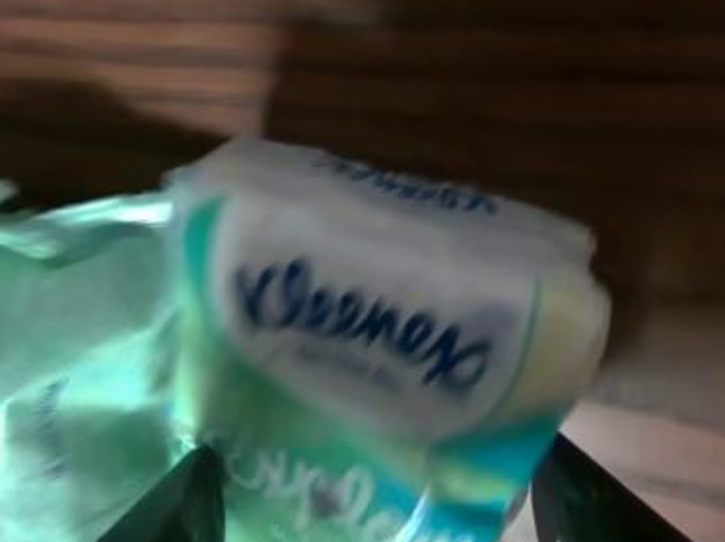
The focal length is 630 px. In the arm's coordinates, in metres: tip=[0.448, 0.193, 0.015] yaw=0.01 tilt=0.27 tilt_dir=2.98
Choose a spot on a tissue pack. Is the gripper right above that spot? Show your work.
Tissue pack: at (387, 356)
Where the gripper would land: (360, 496)
Error right in the picture ≈ 0.005 m
Error up in the picture ≈ 0.029 m
Picture right, in the arm's axes = (cos(yaw), sin(yaw)) = (cos(0.01), sin(0.01)) = (1.000, 0.010)
Picture up, in the arm's axes = (-sin(yaw), cos(yaw)) = (-0.010, 1.000)
Move = error right · picture right + error up · picture up = 0.005 · (1.000, 0.010) + 0.029 · (-0.010, 1.000) = (0.005, 0.029) m
New position = tip + move = (0.448, 0.193) + (0.005, 0.029) = (0.453, 0.222) m
Length of the move = √(0.005² + 0.029²) = 0.029 m
Lined up (within 0.02 m)? 0.029 ≥ 0.02, so no
